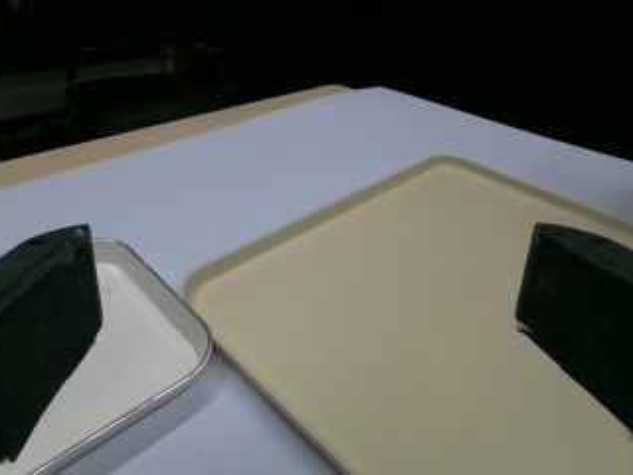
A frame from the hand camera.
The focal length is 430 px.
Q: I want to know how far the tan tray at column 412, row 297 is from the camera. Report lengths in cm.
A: 31.9 cm.
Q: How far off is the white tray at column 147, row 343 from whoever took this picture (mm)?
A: 254 mm.
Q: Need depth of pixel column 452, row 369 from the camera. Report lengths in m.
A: 0.269 m.
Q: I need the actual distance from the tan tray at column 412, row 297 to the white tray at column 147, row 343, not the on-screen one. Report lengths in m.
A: 0.185 m.
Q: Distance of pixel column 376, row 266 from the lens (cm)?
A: 34.3 cm.
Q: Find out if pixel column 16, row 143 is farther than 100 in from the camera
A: No.
